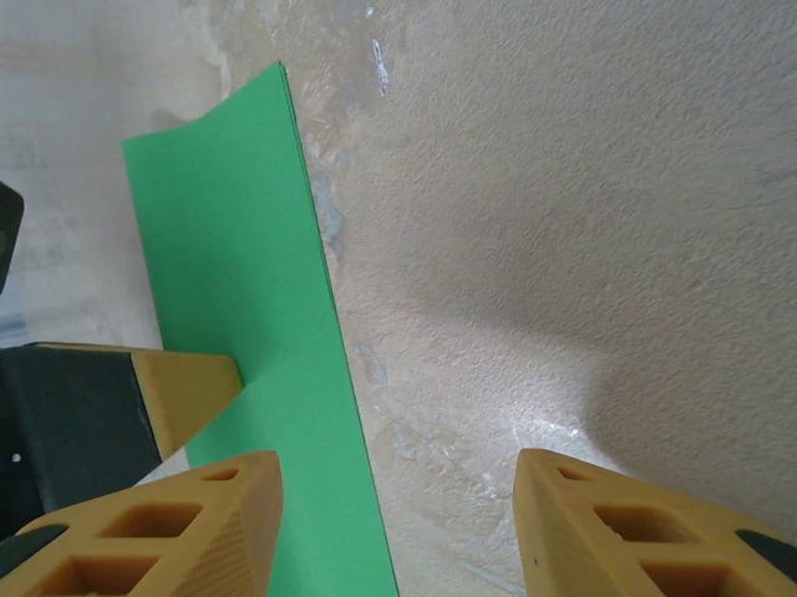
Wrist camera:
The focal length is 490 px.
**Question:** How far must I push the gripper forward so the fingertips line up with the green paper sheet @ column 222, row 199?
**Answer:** 10.2 centimeters.

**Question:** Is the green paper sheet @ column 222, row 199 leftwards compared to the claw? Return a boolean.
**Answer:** true

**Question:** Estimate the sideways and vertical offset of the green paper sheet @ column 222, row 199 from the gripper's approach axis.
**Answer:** 6.4 centimeters to the left, 2.4 centimeters up.

